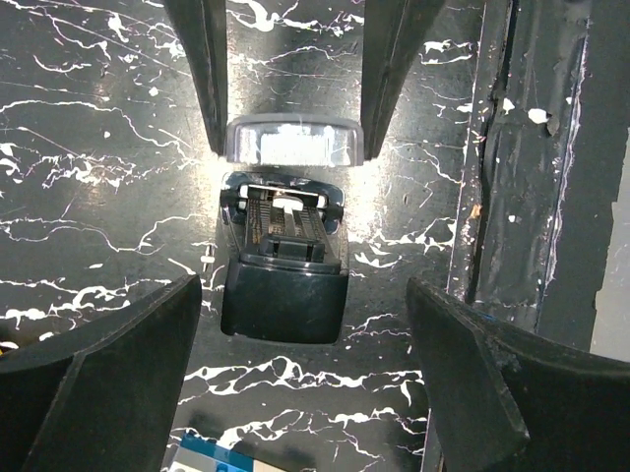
Prompt: If this image were rotated 180 degrees, which side of the metal rail at (x=531, y=147) would the gripper be on, left or right?
Response: Right.

Prompt: Suppose the metal rail at (x=531, y=147) moved straight down the image without any sideways drift. Would it end up in the left half of the frame?
Response: No.

